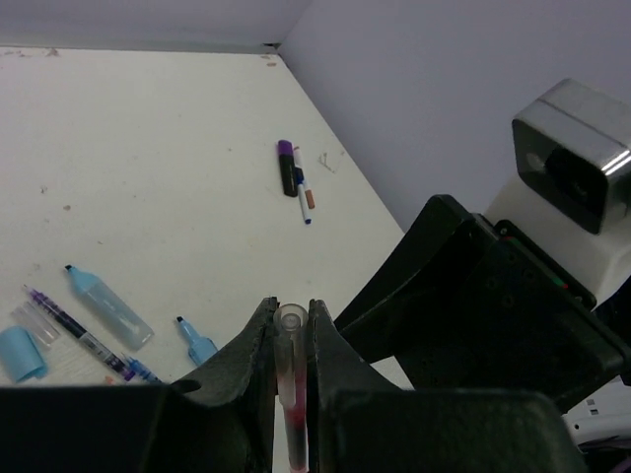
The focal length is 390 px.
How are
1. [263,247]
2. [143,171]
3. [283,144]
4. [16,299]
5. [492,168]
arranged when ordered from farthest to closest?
[492,168] → [283,144] → [263,247] → [143,171] → [16,299]

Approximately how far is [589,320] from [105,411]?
0.147m

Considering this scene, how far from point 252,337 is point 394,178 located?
74.9cm

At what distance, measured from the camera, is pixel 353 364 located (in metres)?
0.085

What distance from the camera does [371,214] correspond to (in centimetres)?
73.9

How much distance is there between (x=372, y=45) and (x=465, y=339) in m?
0.717

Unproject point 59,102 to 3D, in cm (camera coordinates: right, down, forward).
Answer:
(-29.9, -15.6, 43.3)

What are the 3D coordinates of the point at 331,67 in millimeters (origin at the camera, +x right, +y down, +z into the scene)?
(21, -363, 809)

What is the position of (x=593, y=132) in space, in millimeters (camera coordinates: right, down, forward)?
(82, -32, 115)

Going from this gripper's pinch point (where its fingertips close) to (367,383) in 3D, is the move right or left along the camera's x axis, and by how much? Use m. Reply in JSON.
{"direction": "right", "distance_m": 0.017}

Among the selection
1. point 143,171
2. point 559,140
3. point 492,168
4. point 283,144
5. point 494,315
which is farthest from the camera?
point 492,168

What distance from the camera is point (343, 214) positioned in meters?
0.682

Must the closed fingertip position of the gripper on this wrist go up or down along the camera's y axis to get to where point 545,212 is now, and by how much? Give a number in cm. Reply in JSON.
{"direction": "up", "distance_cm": 3.5}

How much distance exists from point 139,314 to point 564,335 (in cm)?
36.9

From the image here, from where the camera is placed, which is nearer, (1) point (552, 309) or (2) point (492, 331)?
(1) point (552, 309)

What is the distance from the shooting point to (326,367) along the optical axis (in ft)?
0.273

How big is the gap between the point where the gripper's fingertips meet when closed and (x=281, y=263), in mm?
390

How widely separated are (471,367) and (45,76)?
529 millimetres

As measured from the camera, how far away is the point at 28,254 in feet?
1.131

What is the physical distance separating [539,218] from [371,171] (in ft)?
2.284

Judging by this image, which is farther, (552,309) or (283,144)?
(283,144)

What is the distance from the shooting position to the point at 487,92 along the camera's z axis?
0.667 meters

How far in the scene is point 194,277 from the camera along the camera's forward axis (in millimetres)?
441

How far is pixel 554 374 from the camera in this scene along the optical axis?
0.130 m

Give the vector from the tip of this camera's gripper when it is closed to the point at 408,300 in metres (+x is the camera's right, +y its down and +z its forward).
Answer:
(0.048, 0.004, 0.029)

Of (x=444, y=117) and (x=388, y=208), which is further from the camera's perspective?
(x=388, y=208)

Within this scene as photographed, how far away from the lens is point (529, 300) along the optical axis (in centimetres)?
14.5
